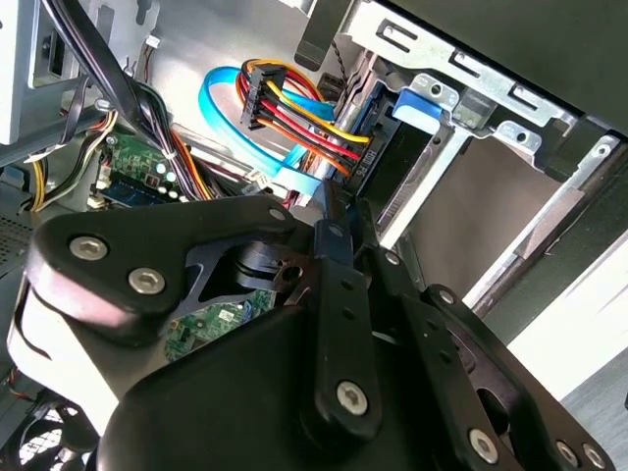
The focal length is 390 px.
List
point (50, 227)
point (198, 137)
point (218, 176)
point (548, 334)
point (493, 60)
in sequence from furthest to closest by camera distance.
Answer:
point (548, 334)
point (198, 137)
point (218, 176)
point (493, 60)
point (50, 227)

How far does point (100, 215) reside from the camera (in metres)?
0.079

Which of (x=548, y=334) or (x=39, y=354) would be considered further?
(x=548, y=334)

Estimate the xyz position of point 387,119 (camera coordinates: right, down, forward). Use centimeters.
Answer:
(2.8, -4.3, 14.6)

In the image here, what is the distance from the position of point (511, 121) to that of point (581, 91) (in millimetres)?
23

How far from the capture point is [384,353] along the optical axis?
88mm

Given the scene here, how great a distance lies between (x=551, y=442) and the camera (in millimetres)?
79

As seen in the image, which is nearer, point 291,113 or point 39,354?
point 39,354

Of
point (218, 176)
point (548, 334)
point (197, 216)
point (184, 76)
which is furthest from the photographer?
point (548, 334)

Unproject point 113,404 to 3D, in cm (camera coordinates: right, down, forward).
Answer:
(-3.2, 2.8, 6.2)

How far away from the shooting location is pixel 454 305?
11.5 cm

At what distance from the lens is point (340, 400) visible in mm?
63

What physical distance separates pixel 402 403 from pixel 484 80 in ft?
0.324

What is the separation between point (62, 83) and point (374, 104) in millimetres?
185

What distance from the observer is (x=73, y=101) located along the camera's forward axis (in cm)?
21.9

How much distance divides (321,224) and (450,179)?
19.5cm

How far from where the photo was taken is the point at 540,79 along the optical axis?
11.4 centimetres

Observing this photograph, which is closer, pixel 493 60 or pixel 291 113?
pixel 493 60

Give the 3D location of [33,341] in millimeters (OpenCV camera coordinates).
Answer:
(-55, 21, 76)

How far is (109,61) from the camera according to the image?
0.562 feet

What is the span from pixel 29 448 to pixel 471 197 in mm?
378

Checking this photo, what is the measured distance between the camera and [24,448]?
0.981 feet

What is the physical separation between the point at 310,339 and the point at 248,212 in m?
0.042
